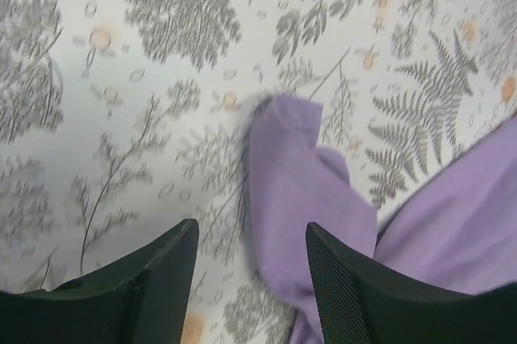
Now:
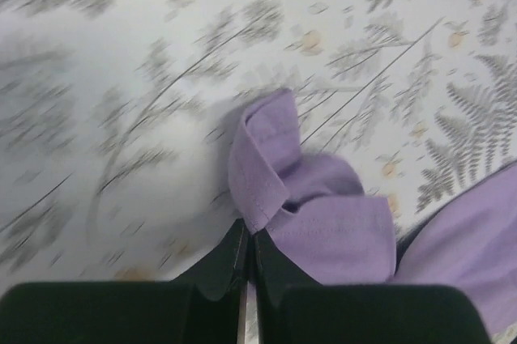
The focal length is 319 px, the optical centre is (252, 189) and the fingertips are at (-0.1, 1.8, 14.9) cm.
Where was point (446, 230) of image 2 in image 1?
[411, 223]
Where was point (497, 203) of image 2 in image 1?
[458, 189]
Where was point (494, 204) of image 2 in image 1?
[456, 191]
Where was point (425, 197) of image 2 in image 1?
[379, 198]
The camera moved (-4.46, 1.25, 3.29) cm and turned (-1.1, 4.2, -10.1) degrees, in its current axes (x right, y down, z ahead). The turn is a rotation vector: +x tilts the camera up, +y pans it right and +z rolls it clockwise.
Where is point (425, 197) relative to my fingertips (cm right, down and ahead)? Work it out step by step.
Match in image 1: (379, 198)
Lens distortion: small
Without the rotation = (379, 198) rotated by (1.1, -4.2, 10.1) degrees = (350, 211)
Parallax in x = 350 − 425 = -75 px
Pixels from centre = 350 − 252 = 98 px
Depth = (focal length × move right − pixels from centre × move ahead) / parallax = (319 × (-4.46) − 98 × 3.29) / (-75) = (-1422.74 − 322.42) / (-75) = -1745.16 / (-75) = 23.3 cm
Right of the camera ≈ 12.9 cm
Down from the camera ≈ 0.6 cm
Offset = (right, down, depth) − fingertips = (12.9, 0.6, 23.3) − (-0.1, 1.8, 14.9) = (13.0, -1.2, 8.4) cm
Is that point where the fingertips would close? no
